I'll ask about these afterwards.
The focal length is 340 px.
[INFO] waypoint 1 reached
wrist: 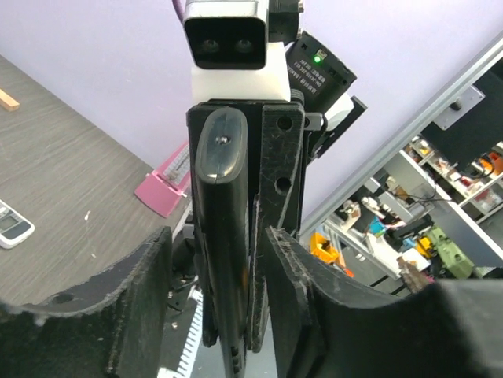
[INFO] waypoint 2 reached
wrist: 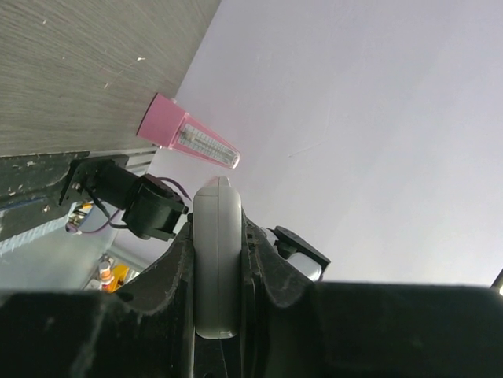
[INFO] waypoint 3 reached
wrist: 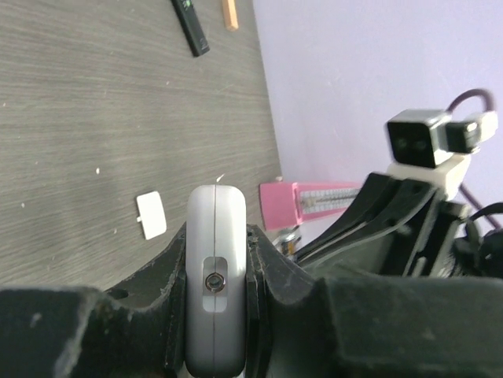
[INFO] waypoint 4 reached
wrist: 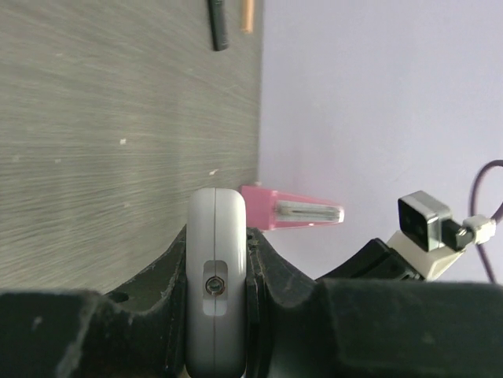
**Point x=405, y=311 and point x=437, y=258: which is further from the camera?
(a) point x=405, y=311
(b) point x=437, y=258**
(b) point x=437, y=258

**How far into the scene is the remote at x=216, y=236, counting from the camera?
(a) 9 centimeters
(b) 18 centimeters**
(a) 9 centimeters

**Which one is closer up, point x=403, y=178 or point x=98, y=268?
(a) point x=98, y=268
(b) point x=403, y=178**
(a) point x=98, y=268

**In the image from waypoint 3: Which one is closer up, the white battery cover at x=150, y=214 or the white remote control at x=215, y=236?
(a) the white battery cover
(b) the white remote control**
(b) the white remote control

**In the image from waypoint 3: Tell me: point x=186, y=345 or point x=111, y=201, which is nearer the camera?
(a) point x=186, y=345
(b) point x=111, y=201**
(a) point x=186, y=345

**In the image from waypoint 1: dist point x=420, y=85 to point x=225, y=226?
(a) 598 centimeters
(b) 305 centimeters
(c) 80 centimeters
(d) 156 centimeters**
(c) 80 centimeters

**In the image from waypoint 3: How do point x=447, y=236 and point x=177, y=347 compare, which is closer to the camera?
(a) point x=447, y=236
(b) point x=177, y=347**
(b) point x=177, y=347

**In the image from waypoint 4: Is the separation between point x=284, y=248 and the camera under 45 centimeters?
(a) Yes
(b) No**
(b) No

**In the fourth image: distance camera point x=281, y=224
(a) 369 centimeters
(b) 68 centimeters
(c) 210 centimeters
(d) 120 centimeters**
(b) 68 centimeters

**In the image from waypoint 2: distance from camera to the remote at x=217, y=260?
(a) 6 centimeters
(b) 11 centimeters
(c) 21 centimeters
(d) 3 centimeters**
(b) 11 centimeters

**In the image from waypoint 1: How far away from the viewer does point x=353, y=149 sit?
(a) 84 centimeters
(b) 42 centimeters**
(a) 84 centimeters

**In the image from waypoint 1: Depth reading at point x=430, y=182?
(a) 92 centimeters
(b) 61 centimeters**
(a) 92 centimeters

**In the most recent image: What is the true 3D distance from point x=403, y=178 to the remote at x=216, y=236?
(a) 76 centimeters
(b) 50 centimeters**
(a) 76 centimeters

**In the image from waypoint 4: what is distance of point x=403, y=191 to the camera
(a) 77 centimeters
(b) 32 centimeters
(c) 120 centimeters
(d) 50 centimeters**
(a) 77 centimeters

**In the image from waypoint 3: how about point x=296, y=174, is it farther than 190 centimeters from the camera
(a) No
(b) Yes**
(a) No

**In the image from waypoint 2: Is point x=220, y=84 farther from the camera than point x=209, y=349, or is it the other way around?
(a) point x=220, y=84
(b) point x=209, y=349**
(a) point x=220, y=84

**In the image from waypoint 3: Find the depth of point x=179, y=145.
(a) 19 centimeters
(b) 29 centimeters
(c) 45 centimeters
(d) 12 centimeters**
(c) 45 centimeters

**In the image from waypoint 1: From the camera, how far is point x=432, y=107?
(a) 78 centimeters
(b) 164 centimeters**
(a) 78 centimeters

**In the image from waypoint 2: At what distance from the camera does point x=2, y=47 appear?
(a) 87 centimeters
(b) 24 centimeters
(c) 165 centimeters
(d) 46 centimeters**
(b) 24 centimeters

